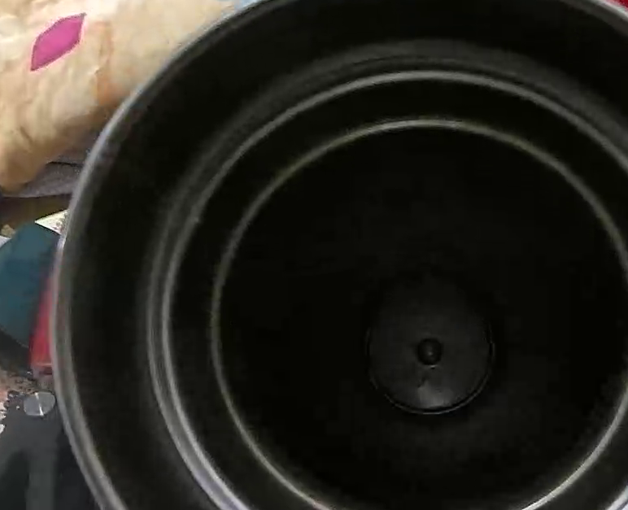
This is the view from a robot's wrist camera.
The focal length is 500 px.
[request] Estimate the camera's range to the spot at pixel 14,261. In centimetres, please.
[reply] 28.3
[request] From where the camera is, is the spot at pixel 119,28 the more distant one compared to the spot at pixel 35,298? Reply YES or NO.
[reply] YES
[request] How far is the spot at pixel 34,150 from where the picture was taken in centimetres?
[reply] 55.2
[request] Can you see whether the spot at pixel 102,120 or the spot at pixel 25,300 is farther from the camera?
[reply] spot at pixel 102,120
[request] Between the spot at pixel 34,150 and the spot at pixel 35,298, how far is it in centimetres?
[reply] 36.5
